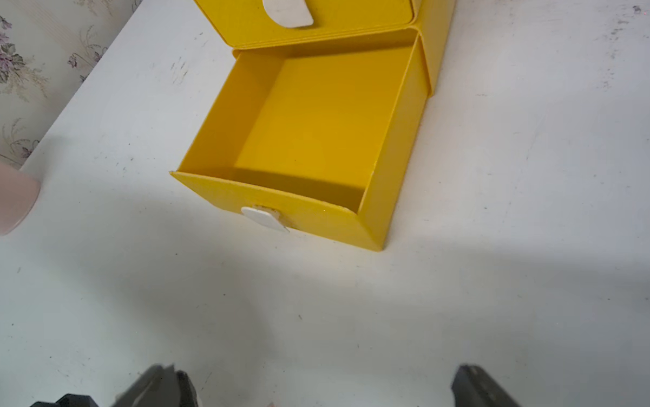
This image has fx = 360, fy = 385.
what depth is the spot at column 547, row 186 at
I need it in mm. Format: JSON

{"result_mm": 252}

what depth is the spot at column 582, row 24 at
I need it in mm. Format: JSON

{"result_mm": 297}

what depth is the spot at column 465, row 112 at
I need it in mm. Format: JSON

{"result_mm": 301}

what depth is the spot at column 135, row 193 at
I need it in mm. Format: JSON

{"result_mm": 424}

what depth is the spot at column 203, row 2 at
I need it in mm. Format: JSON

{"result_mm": 302}

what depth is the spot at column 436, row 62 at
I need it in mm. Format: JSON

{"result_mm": 311}

